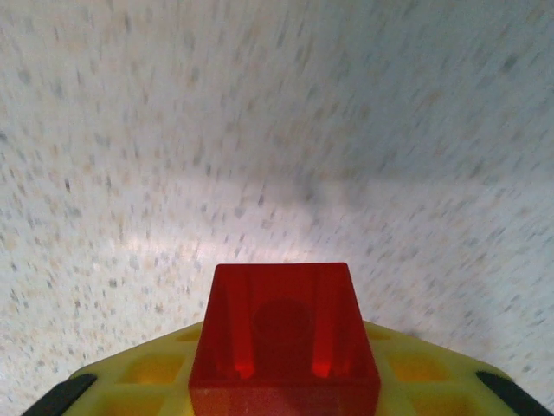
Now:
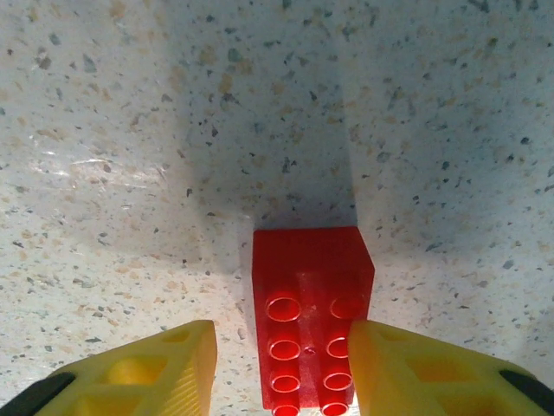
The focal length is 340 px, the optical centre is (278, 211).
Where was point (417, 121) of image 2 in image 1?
[446, 295]
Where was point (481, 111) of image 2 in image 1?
[483, 287]
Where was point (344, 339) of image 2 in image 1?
moved
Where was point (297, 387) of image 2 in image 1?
out of view
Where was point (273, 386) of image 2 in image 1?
out of view
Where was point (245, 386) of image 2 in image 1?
out of view
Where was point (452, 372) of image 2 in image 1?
on the gripper
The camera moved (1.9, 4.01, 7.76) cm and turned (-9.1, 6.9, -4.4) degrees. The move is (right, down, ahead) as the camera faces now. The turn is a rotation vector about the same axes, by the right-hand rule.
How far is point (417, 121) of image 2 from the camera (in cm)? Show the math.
Match in image 1: (446, 295)
Lens distortion: small
Without the rotation = (446, 295) rotated by (9.1, -6.9, 4.4) degrees = (390, 247)
Disparity in y = 247 - 121 = 126 px
Pixels from centre = 247 - 211 = 36 px
Depth = (focal length · move down - pixels from centre · move ahead) / disparity = (340 · 4.01 - 36 · 7.76) / 126 = (1363.4 - 279.36) / 126 = 1084.04 / 126 = 8.6 cm
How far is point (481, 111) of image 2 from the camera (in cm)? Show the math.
Match in image 1: (483, 287)
Lens distortion: small
Without the rotation = (483, 287) rotated by (9.1, -6.9, 4.4) degrees = (423, 242)
Disparity in y = 242 - 111 = 131 px
Pixels from centre = 242 - 211 = 31 px
Depth = (focal length · move down - pixels from centre · move ahead) / disparity = (340 · 4.01 - 31 · 7.76) / 131 = (1363.4 - 240.56) / 131 = 1122.84 / 131 = 8.6 cm
